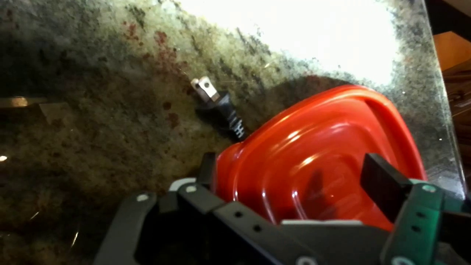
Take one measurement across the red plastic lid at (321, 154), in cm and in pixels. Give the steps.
True size ≈ 15.7 cm
Edge pixels: (226, 149), (421, 160)
Size in pixels = sqrt((421 - 226)^2 + (160 - 149)^2) = 195 px
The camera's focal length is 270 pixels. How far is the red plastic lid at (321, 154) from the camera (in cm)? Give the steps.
Distance = focal length * true size / size in pixels = 270 * 15.7 / 195 = 21.7 cm
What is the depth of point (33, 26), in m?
0.17
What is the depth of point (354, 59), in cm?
21.2
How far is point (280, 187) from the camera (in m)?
0.20
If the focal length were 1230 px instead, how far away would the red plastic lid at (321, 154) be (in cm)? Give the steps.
Distance = focal length * true size / size in pixels = 1230 * 15.7 / 195 = 99.0 cm
